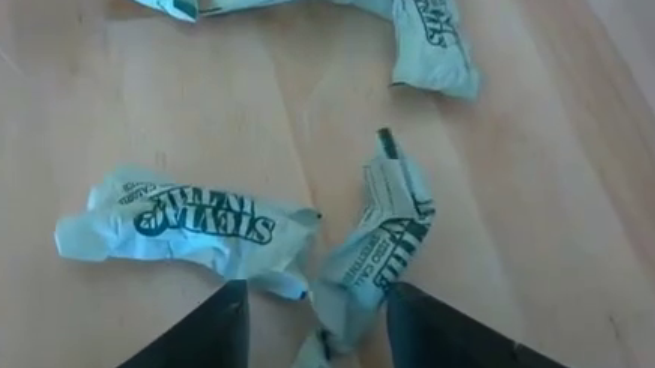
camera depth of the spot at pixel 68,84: 4.7 inches
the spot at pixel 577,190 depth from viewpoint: 5.9 inches
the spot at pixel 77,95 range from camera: 4.7 inches
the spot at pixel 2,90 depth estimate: 4.5 inches
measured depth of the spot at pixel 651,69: 7.1 inches
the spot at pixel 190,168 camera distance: 4.7 inches
